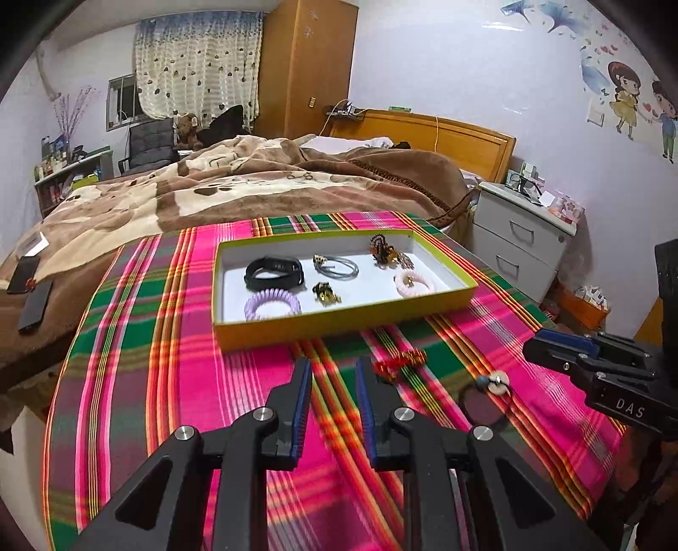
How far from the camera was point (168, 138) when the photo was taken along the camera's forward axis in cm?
165.5

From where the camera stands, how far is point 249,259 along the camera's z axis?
0.32 m

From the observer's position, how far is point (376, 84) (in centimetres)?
147.2

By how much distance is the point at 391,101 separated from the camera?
4.720ft

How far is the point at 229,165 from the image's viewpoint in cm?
102.8

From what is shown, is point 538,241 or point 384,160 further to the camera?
point 384,160

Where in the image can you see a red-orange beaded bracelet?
(398,360)

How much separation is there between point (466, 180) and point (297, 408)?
119.8 centimetres

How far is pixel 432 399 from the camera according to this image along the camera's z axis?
18.9cm

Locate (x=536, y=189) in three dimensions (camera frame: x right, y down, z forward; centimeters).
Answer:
(88.6, -47.4, 82.8)

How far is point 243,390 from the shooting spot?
0.590ft

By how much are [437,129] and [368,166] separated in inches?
25.03

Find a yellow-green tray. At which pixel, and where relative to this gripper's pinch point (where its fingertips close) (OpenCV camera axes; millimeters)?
[339, 325], offset (3, -9, 99)

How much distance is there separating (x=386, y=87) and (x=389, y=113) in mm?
271

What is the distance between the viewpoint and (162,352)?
19.2cm

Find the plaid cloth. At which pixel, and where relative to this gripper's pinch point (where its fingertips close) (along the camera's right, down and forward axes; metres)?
(170,360), offset (-0.144, 0.021, 0.057)

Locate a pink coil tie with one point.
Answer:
[414, 285]

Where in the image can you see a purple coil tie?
(272, 303)

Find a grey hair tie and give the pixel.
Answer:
[339, 265]

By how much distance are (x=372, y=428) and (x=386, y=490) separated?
0.10m

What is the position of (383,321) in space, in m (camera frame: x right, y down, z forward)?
(0.046, 0.025, 0.249)

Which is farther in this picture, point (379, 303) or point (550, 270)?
point (550, 270)

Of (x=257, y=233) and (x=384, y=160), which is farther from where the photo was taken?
(x=384, y=160)
